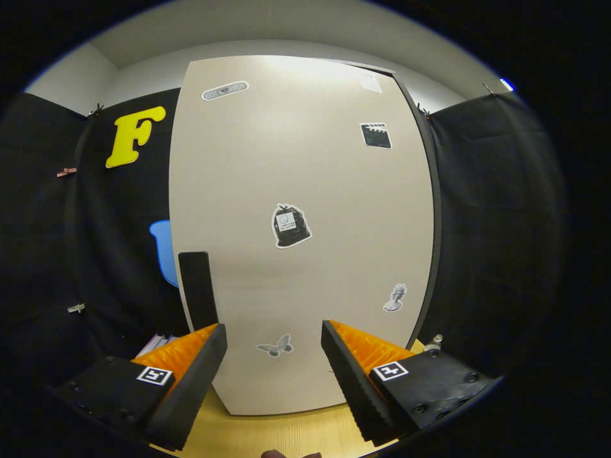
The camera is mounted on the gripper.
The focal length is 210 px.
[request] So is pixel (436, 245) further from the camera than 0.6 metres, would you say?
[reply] no
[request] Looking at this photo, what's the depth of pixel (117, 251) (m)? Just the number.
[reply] 0.567
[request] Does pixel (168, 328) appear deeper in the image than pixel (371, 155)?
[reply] yes
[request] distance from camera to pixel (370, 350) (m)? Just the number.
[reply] 0.101
